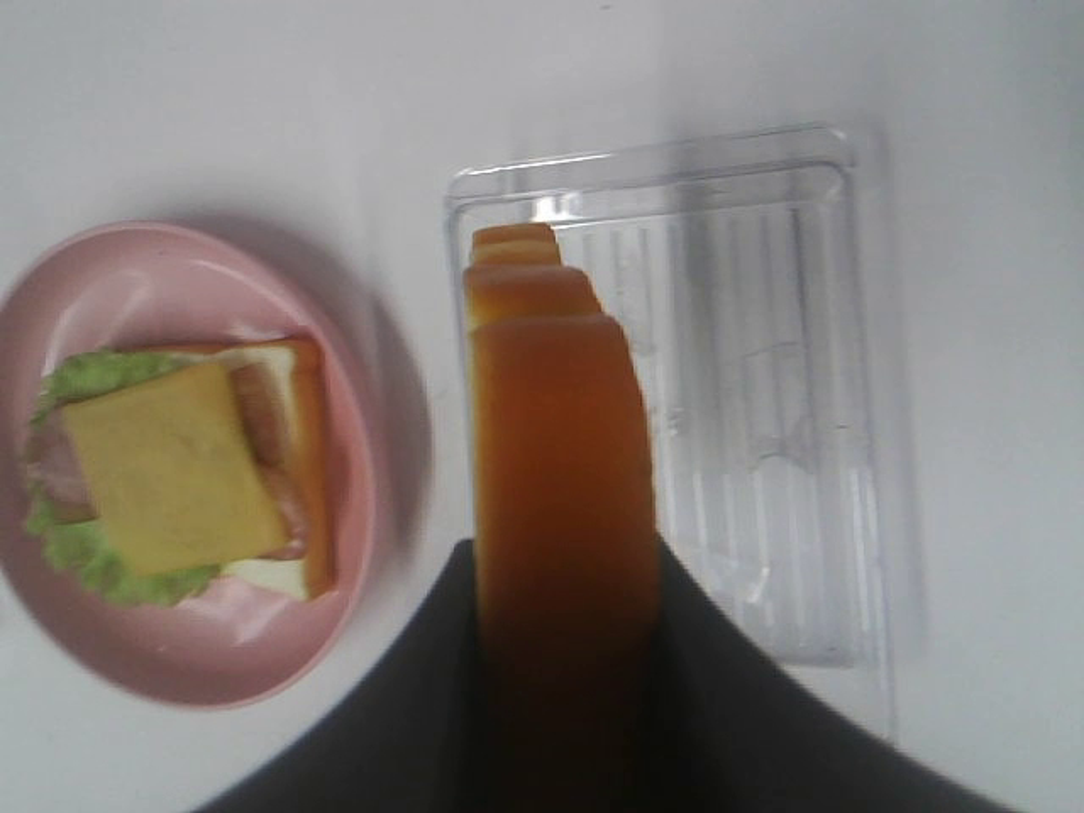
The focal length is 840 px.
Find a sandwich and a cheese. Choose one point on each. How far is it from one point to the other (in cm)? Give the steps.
Sandwich: pixel (175, 458), depth ≈ 35.0 cm
Cheese: pixel (182, 500), depth ≈ 35.3 cm
Gap in the image plane ≈ 1.8 cm
Depth gap = 35.3 − 35.0 = 0.3 cm
Total distance = √(gap in the image plane² + depth gap²) = √(1.8² + 0.3²) = 1.8 cm
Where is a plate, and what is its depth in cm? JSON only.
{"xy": [126, 283], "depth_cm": 37.8}
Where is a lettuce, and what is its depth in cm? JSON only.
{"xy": [77, 546], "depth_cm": 37.6}
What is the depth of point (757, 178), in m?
0.308
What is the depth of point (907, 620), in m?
0.308
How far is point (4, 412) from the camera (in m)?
0.390
